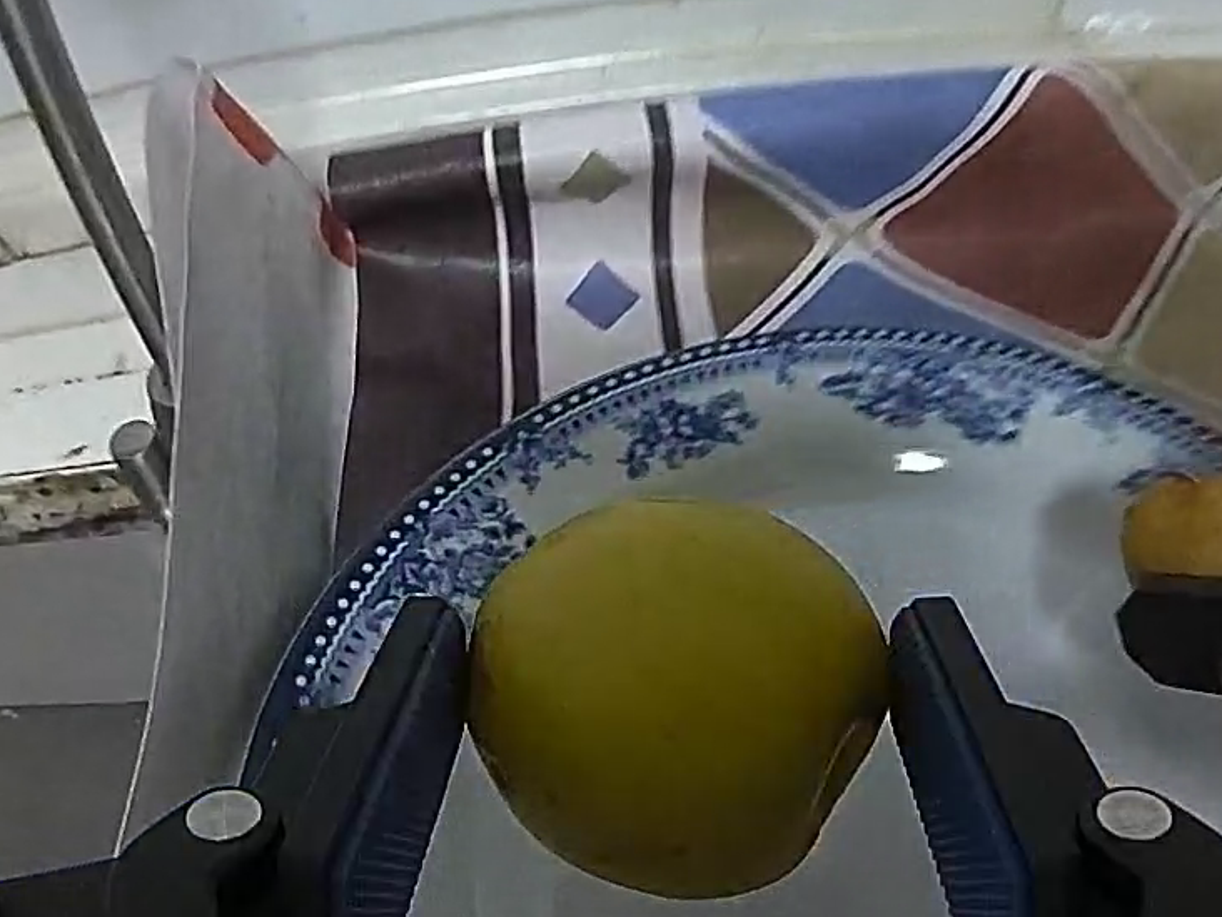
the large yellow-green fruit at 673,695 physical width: 4cm.
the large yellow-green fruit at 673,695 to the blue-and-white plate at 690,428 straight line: 11cm.
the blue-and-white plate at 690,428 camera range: 21cm.
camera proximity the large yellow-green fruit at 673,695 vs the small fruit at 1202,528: The large yellow-green fruit.
